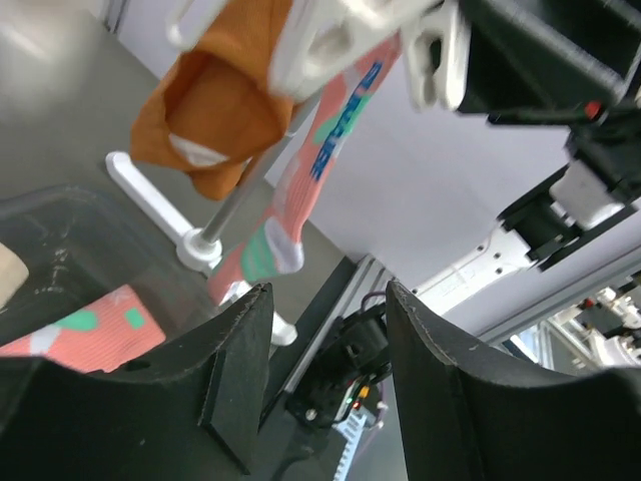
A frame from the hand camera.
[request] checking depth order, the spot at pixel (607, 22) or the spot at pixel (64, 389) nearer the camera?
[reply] Closer: the spot at pixel (64, 389)
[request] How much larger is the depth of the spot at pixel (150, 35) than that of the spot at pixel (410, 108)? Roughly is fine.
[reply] 13 cm more distance.
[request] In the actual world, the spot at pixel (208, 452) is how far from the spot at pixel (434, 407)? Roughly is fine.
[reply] Around 4 cm.
